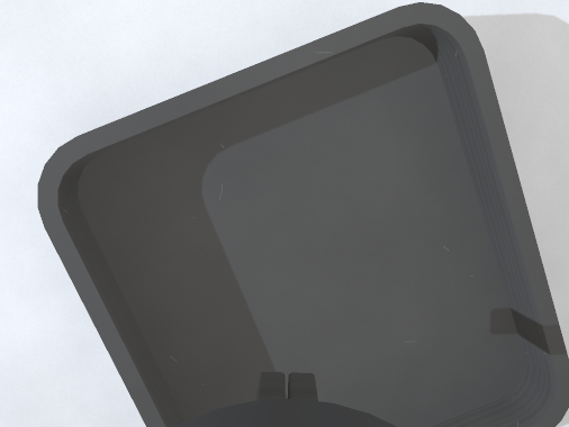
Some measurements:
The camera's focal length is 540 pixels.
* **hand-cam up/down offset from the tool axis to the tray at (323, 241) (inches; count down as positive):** -1.5
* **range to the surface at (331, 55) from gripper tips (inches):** 4.2
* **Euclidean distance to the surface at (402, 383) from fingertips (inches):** 3.1
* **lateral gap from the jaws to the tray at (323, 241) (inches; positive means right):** 0.6
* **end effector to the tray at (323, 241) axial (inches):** 2.0
